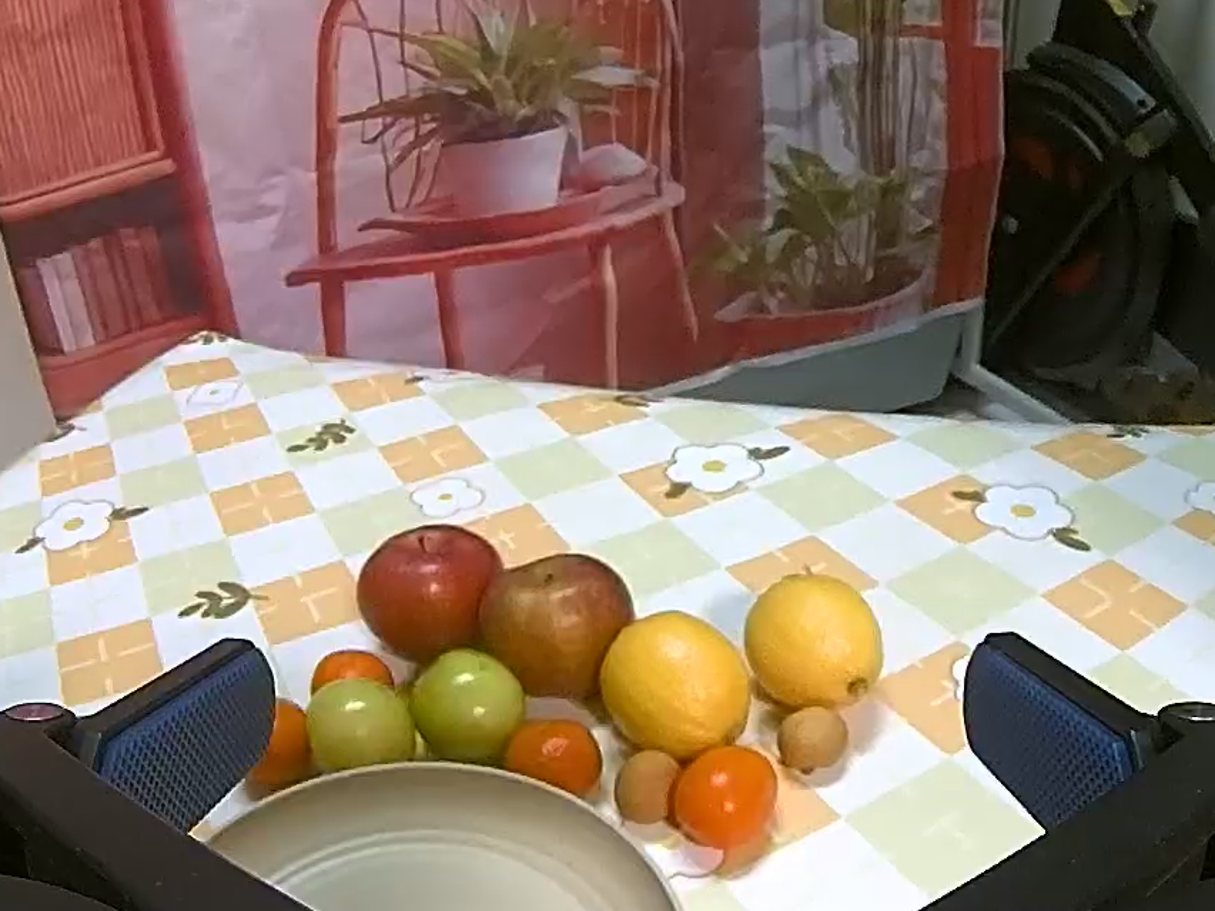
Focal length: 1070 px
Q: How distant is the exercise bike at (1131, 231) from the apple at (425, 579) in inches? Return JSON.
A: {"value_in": 47.7}
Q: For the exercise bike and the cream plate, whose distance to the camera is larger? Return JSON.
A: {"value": "exercise bike"}
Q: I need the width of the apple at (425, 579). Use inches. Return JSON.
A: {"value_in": 2.2}
